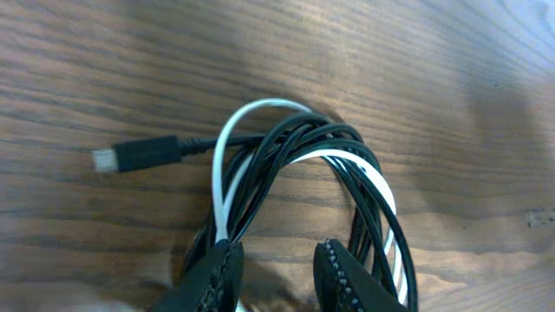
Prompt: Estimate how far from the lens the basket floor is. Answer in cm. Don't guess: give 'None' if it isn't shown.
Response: None

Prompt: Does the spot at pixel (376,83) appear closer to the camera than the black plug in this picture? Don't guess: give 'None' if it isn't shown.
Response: No

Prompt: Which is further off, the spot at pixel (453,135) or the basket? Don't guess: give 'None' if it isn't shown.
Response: None

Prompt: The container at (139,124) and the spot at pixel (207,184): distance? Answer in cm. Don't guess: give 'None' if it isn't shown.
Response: None

